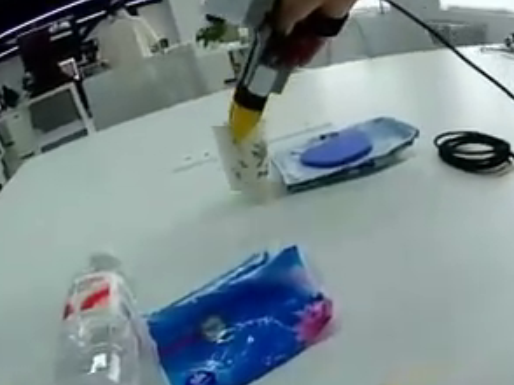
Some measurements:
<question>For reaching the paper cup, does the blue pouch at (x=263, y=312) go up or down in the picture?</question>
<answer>up</answer>
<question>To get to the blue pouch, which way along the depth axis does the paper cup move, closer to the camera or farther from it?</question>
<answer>closer</answer>
